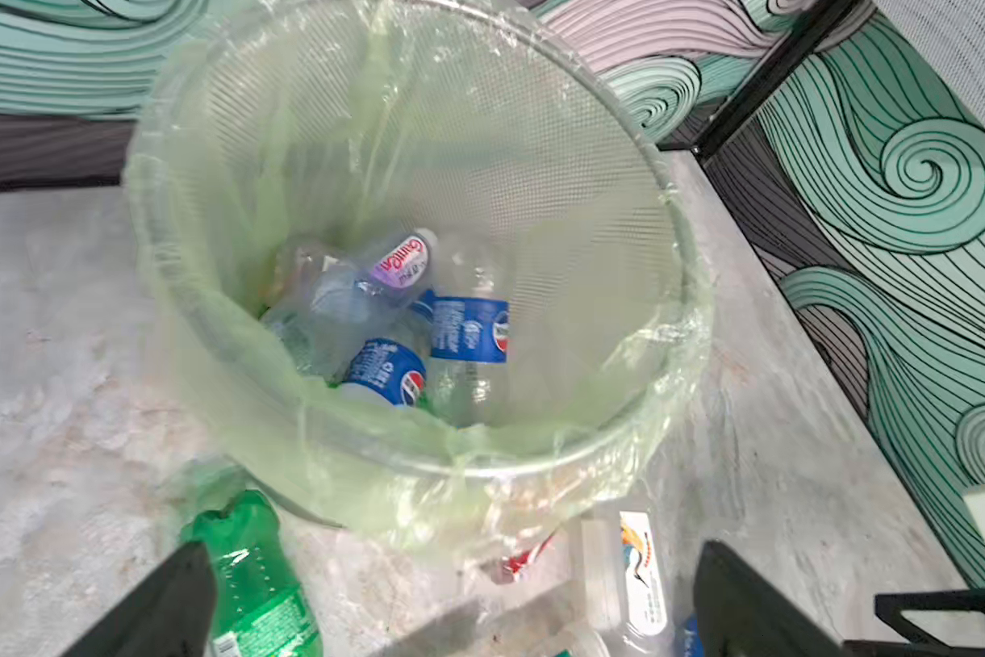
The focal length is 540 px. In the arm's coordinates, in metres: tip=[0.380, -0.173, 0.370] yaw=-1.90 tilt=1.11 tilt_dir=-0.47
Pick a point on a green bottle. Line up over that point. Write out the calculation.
Green bottle: at (268, 650)
Where the gripper would land: (306, 647)
Error right in the image ≈ -0.023 m
Error up in the image ≈ -0.001 m
Image right, in the arm's axes = (cos(yaw), sin(yaw)) = (cos(-1.90), sin(-1.90)) = (-0.323, -0.946)
Image up, in the arm's axes = (-sin(yaw), cos(yaw)) = (0.946, -0.323)
Move = error right × image right + error up × image up = -0.023 × (-0.323, -0.946) + (-0.001) × (0.946, -0.323) = (0.006, 0.022) m
New position = tip + move = (0.380, -0.173) + (0.006, 0.022) = (0.386, -0.151) m
Distance to move = √(0.006² + 0.022²) = 0.023 m
Already lined up (within 0.02 m)? 0.023 ≥ 0.02, so no
